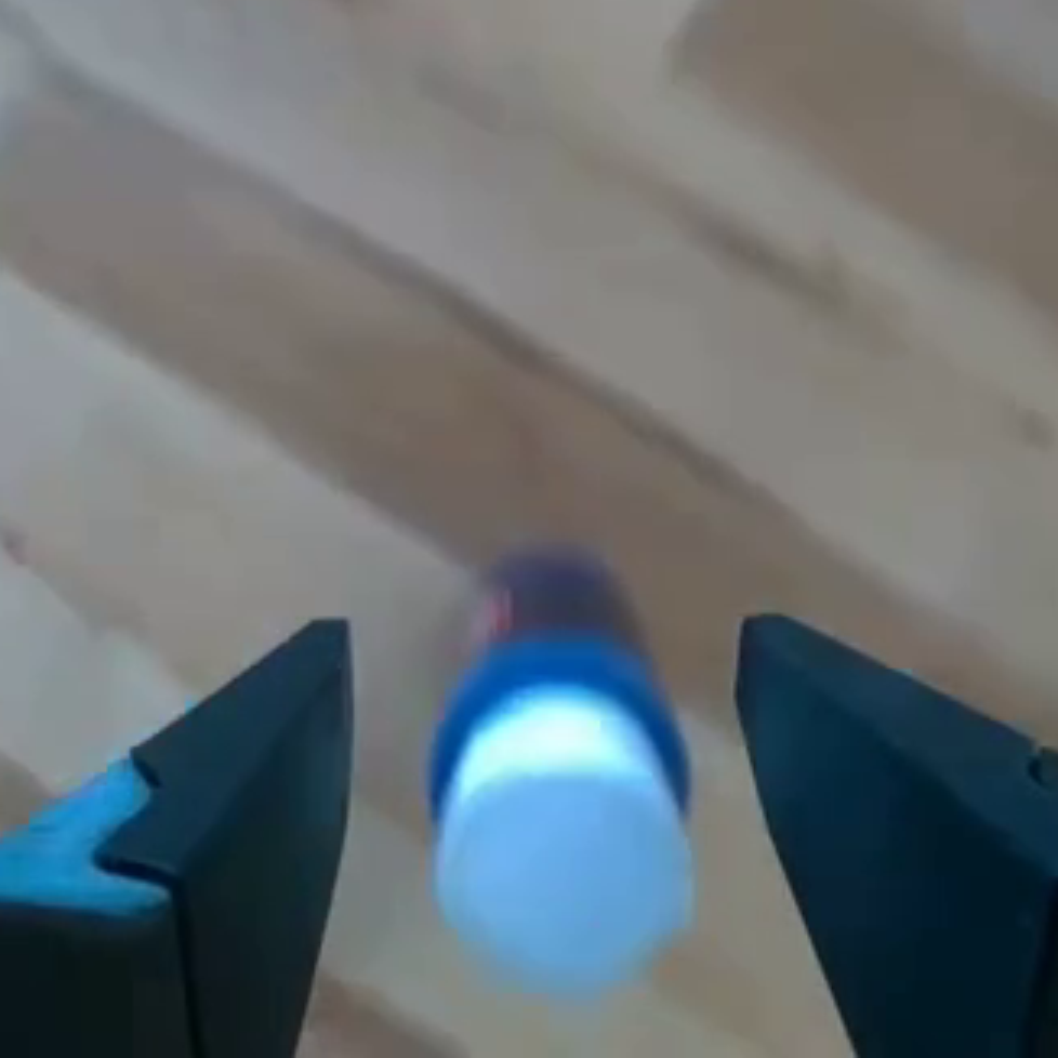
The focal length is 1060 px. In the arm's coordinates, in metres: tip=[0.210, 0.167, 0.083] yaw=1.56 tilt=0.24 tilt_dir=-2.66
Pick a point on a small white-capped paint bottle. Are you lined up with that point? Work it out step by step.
Small white-capped paint bottle: at (550, 774)
Spot straight below the gripper: (581, 498)
Gap right in the picture ≈ -0.002 m
Gap up in the picture ≈ -0.012 m
Picture right, in the arm's axes = (cos(yaw), sin(yaw)) = (cos(1.56), sin(1.56)) = (0.011, 1.000)
Picture up, in the arm's axes = (-sin(yaw), cos(yaw)) = (-1.000, 0.011)
Move = gap right · picture right + gap up · picture up = -0.002 · (0.011, 1.000) + (-0.012) · (-1.000, 0.011) = (0.012, -0.002) m
Goal = tip + move = (0.210, 0.167) + (0.012, -0.002) = (0.222, 0.165) m
Distance to move = √(0.012² + (-0.002)²) = 0.012 m
Lined up (within 0.02 m)? 0.012 < 0.02, so yes
